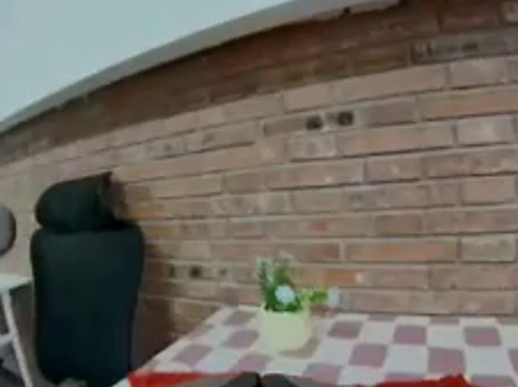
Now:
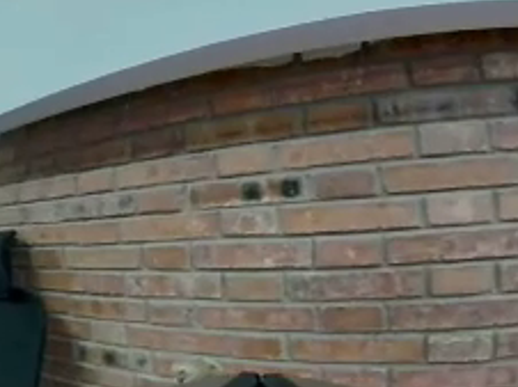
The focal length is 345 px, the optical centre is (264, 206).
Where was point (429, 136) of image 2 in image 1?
[458, 71]
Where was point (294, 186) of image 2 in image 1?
[348, 117]
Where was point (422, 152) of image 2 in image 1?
[452, 85]
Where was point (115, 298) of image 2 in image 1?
[200, 220]
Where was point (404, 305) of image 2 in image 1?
[441, 212]
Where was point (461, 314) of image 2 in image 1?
[489, 220]
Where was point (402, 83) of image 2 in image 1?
[434, 28]
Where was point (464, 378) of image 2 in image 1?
[493, 277]
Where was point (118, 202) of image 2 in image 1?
[200, 140]
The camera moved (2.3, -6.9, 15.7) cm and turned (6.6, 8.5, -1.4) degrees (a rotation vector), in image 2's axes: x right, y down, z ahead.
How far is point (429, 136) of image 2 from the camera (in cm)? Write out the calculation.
Same point in image 1: (458, 71)
Lens distortion: too large to triangulate
Estimated depth ≈ 53.4 cm
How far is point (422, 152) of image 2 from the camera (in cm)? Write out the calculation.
Same point in image 1: (452, 85)
Lens distortion: too large to triangulate
Estimated depth ≈ 53.8 cm
